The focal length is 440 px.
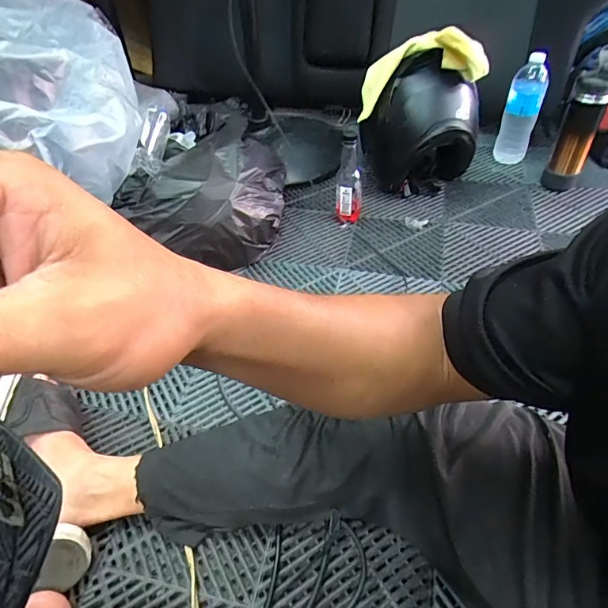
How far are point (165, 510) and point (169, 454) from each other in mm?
69

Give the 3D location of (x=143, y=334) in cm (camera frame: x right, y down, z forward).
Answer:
(-5.1, 1.0, 14.1)

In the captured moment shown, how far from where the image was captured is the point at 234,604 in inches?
20.04

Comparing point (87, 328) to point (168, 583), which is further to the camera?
point (168, 583)

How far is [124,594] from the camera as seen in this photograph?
520mm

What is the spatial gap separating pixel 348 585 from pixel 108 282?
0.525 m

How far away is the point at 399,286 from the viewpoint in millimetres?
854

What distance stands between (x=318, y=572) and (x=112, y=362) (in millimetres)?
505

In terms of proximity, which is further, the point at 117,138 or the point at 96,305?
the point at 117,138

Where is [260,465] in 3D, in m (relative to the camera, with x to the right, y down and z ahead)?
(-0.052, 0.190, 0.521)

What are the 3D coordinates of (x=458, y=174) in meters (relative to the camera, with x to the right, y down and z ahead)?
(0.372, -0.311, 1.064)

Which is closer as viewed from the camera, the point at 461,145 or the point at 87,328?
the point at 87,328

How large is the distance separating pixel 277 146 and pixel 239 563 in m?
0.906

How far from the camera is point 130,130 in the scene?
0.815 meters

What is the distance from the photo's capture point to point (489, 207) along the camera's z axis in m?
1.015

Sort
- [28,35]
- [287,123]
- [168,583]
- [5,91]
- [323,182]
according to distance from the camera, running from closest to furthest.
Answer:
[168,583] → [5,91] → [28,35] → [323,182] → [287,123]

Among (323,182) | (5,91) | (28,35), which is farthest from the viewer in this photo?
(323,182)

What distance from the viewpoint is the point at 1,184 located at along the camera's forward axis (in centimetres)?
12.6

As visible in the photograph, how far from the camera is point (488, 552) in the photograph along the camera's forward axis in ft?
1.360

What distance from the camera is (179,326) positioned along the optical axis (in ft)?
0.517

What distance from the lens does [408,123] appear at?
0.911 metres

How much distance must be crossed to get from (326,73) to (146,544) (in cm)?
114.2

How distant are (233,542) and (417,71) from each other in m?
0.894
